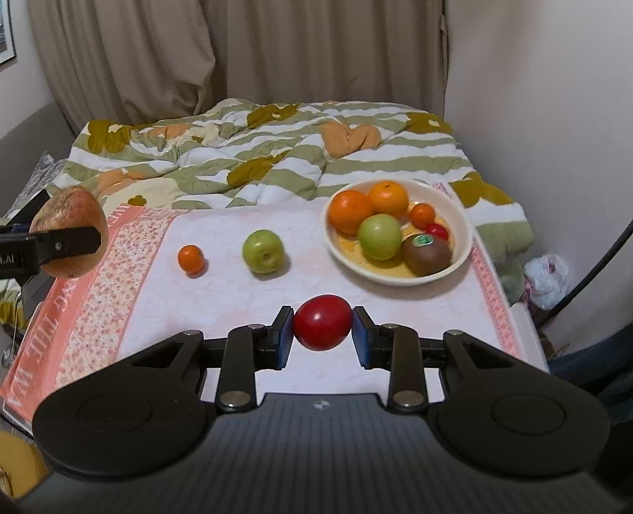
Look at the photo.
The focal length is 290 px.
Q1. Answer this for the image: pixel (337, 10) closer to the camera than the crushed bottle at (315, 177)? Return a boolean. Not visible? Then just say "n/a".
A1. n/a

Q2. I need to know: is the loose green apple at (263, 251) over 0.2 m from the camera? Return a boolean. Not visible? Then just say "n/a".
A2. True

Q3. Can you see the red tomato? Return a boolean.
A3. True

